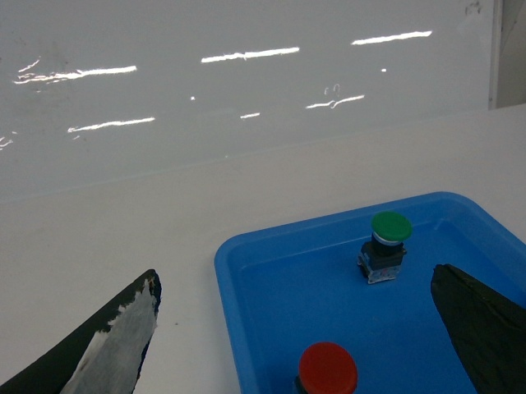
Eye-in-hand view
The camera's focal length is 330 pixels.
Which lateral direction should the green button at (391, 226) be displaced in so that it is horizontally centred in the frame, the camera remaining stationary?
left
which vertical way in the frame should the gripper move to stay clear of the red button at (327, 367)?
up
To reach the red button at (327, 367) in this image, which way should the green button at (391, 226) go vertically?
down
